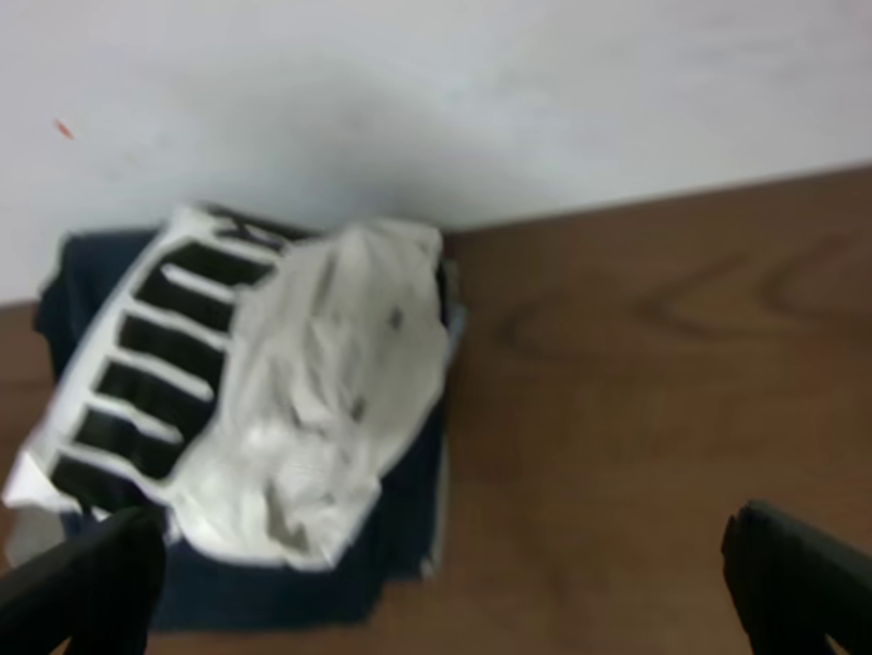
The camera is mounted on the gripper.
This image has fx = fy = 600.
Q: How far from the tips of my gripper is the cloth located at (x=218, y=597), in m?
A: 0.300
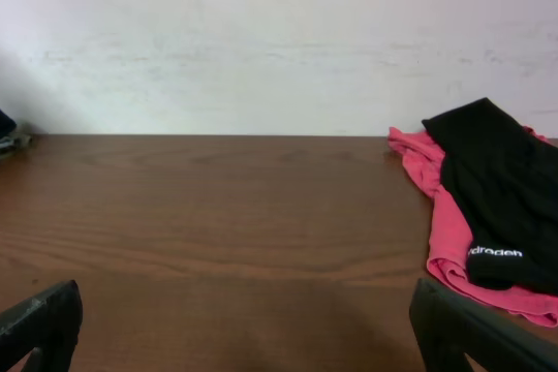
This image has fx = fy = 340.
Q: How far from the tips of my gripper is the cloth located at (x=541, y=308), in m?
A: 0.306
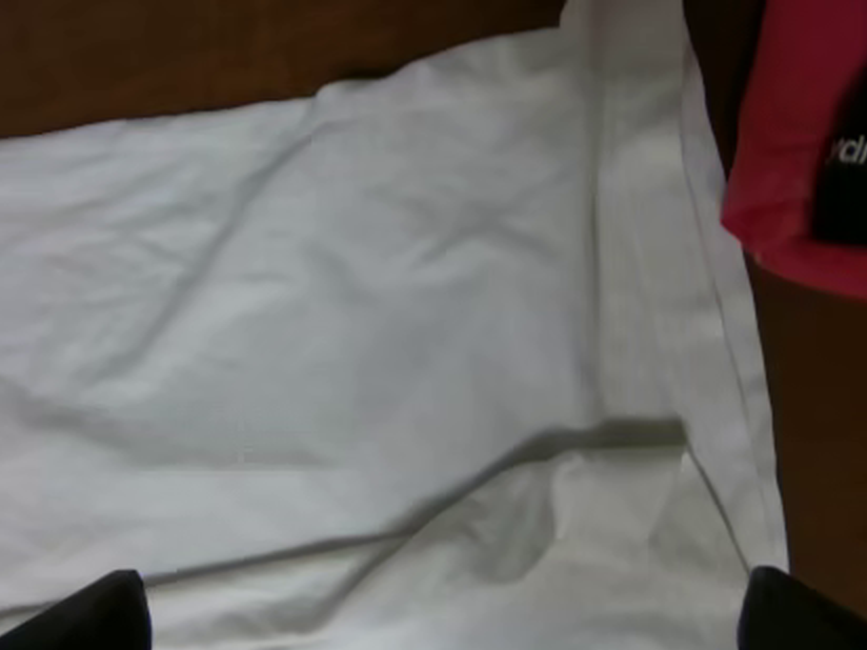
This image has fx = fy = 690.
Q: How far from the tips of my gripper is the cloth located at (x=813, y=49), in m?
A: 0.245
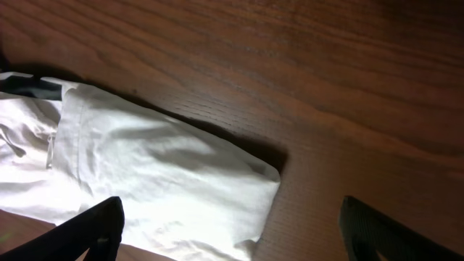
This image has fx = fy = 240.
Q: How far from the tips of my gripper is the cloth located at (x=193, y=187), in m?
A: 0.145
